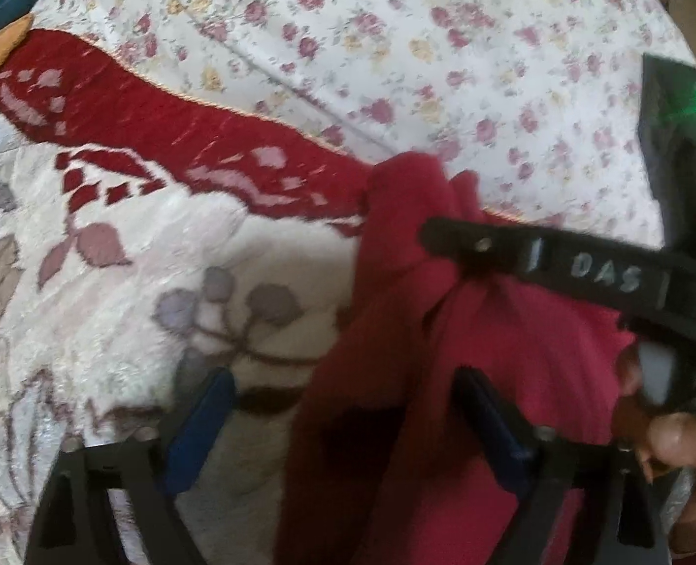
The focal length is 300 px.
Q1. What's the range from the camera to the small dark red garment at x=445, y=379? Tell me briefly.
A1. About 108mm from the camera.

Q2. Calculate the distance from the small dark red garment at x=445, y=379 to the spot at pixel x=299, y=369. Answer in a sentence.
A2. It's about 65mm.

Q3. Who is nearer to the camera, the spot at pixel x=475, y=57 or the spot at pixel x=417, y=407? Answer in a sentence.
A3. The nearer one is the spot at pixel x=417, y=407.

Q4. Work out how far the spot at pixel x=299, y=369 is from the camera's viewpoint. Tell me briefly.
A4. Maybe 133mm.

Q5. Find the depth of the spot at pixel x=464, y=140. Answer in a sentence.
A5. I'd estimate 273mm.

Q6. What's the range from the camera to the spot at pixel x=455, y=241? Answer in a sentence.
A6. I'd say 135mm.

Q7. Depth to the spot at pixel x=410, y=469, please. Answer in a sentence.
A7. I'd estimate 92mm.

